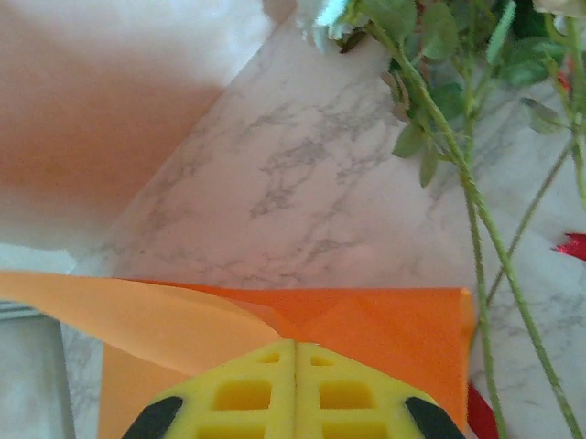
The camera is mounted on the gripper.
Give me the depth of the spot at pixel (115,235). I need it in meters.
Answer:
0.596 meters or so.
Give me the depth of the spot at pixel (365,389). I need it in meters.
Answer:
0.070 meters or so.
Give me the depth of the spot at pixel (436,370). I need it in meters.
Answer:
0.239 meters or so.
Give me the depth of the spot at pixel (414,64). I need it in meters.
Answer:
0.252 meters or so.
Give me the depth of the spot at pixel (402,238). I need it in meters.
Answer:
0.297 meters or so.
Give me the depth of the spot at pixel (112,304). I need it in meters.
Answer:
0.188 meters or so.
